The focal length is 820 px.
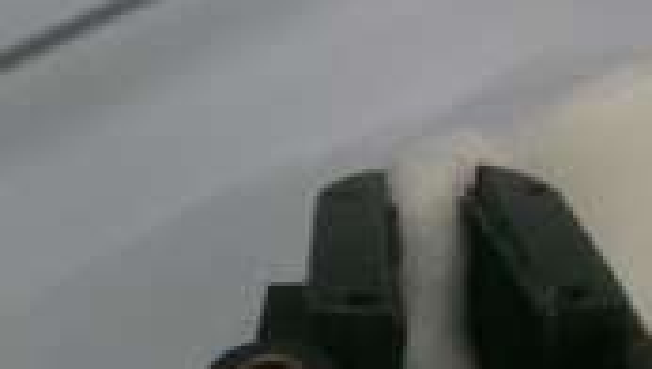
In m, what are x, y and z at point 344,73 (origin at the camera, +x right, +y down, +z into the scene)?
(0.003, -0.018, 0.132)

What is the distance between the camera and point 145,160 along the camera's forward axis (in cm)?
12.1

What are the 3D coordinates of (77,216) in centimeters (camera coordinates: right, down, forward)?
(-3.5, 0.5, 11.6)

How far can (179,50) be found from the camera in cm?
13.1

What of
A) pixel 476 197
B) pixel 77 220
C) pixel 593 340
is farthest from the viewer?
pixel 77 220

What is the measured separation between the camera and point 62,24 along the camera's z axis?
0.429 feet

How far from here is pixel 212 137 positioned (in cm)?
12.4

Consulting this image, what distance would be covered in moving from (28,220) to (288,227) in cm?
3.6

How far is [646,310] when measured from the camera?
93mm

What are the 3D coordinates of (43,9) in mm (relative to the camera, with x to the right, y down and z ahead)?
(-45, -28, 132)

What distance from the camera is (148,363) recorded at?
0.108 meters

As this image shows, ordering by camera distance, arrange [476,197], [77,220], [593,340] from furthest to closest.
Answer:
[77,220], [476,197], [593,340]

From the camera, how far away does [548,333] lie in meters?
0.070

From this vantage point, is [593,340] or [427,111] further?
[427,111]

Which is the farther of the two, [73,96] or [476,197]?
[73,96]

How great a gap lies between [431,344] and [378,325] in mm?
24

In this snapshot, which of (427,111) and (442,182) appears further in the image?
(427,111)

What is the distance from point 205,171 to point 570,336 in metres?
0.067

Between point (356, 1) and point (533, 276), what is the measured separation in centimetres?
7.7

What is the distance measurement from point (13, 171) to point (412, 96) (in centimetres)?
6.2

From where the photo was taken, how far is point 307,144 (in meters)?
0.126

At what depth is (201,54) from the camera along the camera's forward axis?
5.16 inches

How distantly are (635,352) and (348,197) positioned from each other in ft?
0.128
